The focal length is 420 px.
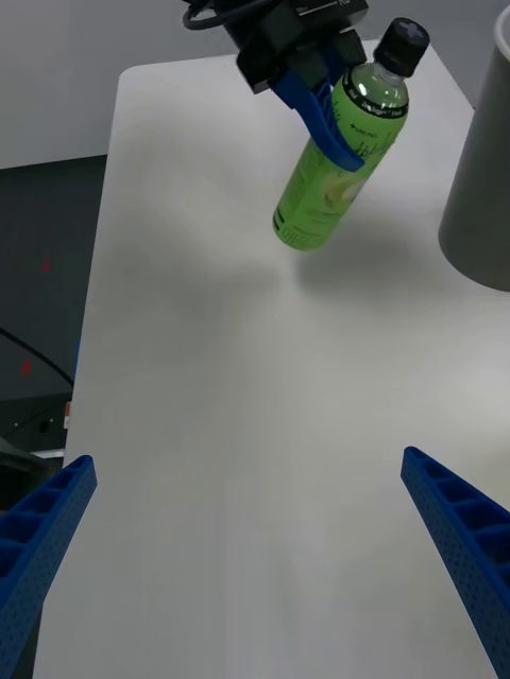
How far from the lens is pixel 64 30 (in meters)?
1.384

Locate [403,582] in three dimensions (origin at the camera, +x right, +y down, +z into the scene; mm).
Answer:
(121, 191, 328)

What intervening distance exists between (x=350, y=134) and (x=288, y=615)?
37.5cm

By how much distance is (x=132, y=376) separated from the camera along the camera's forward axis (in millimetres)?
417

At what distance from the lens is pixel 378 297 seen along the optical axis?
1.558ft

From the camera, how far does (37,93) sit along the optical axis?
1539 mm

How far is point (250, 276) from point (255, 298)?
0.104ft

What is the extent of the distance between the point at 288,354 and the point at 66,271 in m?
1.409

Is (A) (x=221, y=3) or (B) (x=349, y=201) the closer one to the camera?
(A) (x=221, y=3)

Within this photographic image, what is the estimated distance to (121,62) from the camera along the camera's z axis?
1.487 m

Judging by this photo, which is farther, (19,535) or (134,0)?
(134,0)

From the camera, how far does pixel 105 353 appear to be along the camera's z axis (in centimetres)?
43.1

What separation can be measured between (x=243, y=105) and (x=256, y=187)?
0.208 meters

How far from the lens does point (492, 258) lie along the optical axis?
0.460m

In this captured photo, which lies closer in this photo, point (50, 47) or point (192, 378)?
point (192, 378)

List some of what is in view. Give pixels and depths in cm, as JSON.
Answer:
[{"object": "bottle", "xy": [339, 170], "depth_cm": 33.7}]

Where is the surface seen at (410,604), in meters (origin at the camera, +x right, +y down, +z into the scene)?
(0.124, 0.204, 0.321)

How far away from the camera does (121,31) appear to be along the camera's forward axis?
1420 millimetres
